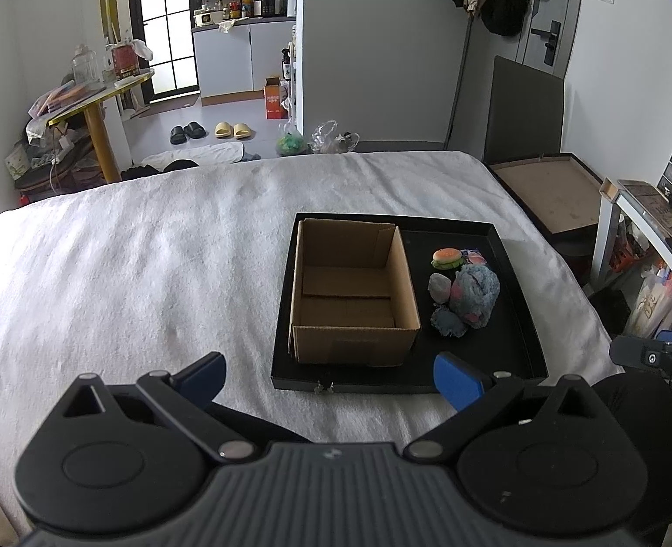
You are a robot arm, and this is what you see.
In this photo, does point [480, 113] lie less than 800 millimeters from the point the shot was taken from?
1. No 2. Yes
1
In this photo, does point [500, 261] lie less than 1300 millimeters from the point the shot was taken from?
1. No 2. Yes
2
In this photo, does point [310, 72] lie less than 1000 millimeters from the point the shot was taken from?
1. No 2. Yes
1
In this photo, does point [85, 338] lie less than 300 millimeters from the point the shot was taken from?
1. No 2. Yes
1
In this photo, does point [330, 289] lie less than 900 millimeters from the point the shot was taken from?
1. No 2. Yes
2
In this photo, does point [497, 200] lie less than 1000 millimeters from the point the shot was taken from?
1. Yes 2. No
1
